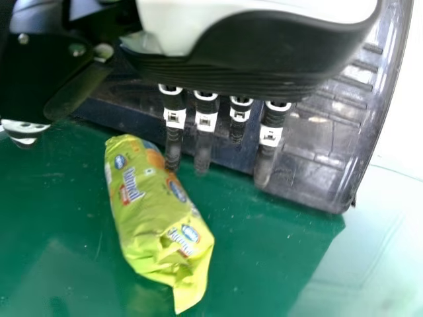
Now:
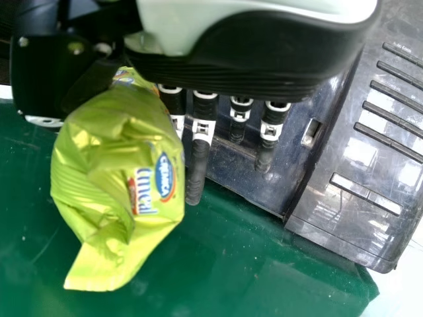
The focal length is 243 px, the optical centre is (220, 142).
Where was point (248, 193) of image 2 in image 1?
[227, 163]
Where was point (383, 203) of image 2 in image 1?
[327, 162]
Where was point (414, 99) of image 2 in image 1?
[347, 75]
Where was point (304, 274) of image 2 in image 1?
[269, 222]
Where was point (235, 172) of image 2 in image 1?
[213, 148]
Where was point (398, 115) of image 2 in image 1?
[333, 91]
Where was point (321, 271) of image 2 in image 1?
[285, 217]
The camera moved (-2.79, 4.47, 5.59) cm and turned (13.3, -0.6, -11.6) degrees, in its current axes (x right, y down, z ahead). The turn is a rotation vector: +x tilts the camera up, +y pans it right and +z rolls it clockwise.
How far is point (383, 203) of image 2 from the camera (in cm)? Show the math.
Same point in image 1: (327, 162)
Lens distortion: too large to triangulate
Estimated depth ≈ 15.8 cm
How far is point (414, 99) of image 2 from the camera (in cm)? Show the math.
Same point in image 1: (347, 75)
Lens distortion: too large to triangulate
Estimated depth ≈ 15.3 cm
